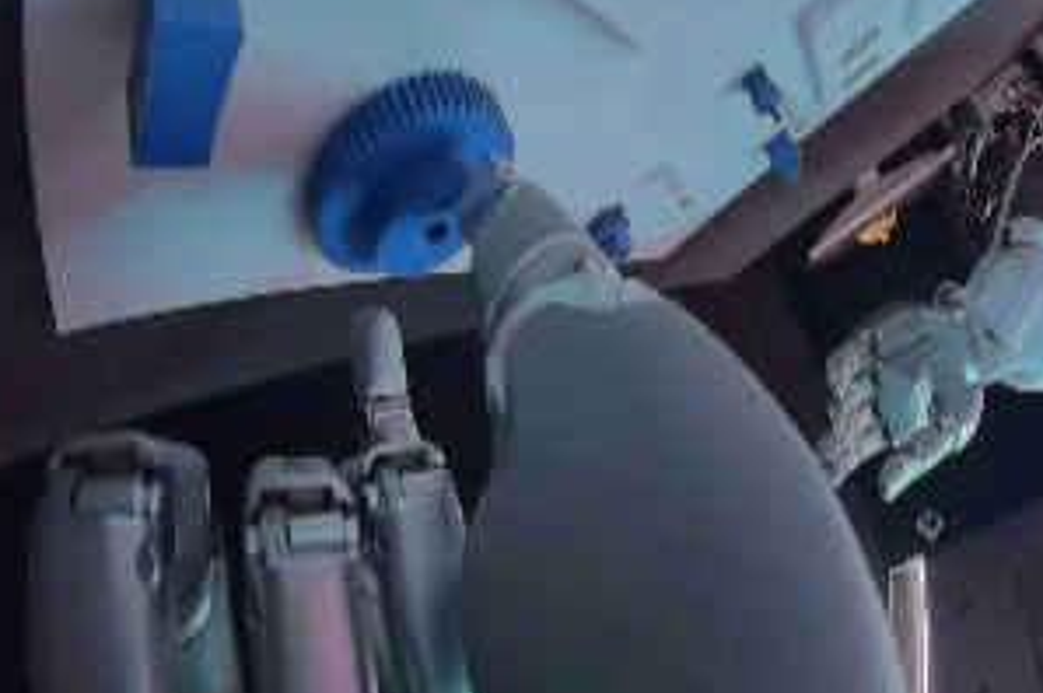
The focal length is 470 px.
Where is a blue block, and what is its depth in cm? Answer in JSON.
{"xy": [183, 40], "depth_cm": 4.2}
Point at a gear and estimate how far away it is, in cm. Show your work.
Pixel: (411, 169)
Endpoints: (346, 267), (462, 76)
Span in the image = √((462 - 346)² + (267 - 76)²) = 223 px
Actual span ≈ 5.2 cm
Distance from the camera = focal length × actual span / span in the image = 470 × 5.2 / 223 = 11.0 cm
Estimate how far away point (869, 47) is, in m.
0.174
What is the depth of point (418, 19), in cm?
8.7
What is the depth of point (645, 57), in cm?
13.3
